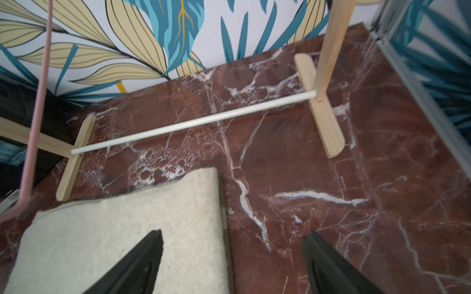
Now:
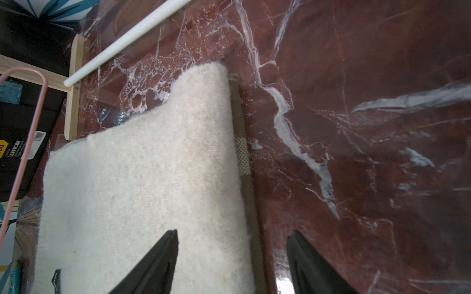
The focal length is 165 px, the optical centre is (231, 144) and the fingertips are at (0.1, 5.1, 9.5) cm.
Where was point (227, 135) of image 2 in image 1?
[217, 206]
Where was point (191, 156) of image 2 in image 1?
[197, 218]
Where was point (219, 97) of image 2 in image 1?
[214, 185]
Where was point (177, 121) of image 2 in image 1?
[189, 197]
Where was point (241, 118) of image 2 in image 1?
[222, 195]
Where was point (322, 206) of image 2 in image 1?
[263, 245]
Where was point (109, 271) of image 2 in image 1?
out of view
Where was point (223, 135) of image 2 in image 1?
[215, 206]
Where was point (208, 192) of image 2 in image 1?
[206, 238]
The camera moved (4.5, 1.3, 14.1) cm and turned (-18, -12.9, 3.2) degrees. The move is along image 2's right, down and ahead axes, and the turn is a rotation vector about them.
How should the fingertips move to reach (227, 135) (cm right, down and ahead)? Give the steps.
Match in image 1: (217, 206)
Lens distortion: small
Corrected for the turn = (217, 206) rotated by (18, 12.9, -3.2) degrees = (256, 151)
Disparity in x = 256 - 227 = 29 px
Pixels from centre = 256 - 231 = 25 px
Depth = (focal length · move right - pixels from centre · move ahead) / disparity = (165 · 4.5 - 25 · 14.1) / 29 = (742.5 - 352.5) / 29 = 390 / 29 = 13.4 cm
Right of the camera = (x - centre x) · depth / focal length = (227 - 231) · 13.4 / 165 = -0.3 cm
Down from the camera = (y - centre y) · depth / focal length = (135 - 144) · 13.4 / 165 = -0.7 cm
From the fingertips = (right, down, depth) - fingertips = (-0.3, -0.7, 13.4) - (0.1, 5.1, 9.5) = (-0.4, -5.8, 3.9) cm
Would the fingertips close on that exact spot? no
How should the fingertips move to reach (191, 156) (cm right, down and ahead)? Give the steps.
Match in image 1: (197, 218)
Lens distortion: small
Corrected for the turn = (197, 218) rotated by (18, 12.9, -3.2) degrees = (238, 162)
Disparity in x = 238 - 191 = 47 px
Pixels from centre = 238 - 231 = 7 px
Depth = (focal length · move right - pixels from centre · move ahead) / disparity = (165 · 4.5 - 7 · 14.1) / 47 = (742.5 - 98.7) / 47 = 643.8 / 47 = 13.7 cm
Right of the camera = (x - centre x) · depth / focal length = (191 - 231) · 13.7 / 165 = -3.3 cm
Down from the camera = (y - centre y) · depth / focal length = (156 - 144) · 13.7 / 165 = 1.0 cm
From the fingertips = (right, down, depth) - fingertips = (-3.3, 1.0, 13.7) - (0.1, 5.1, 9.5) = (-3.4, -4.1, 4.2) cm
Would the fingertips close on that exact spot? no
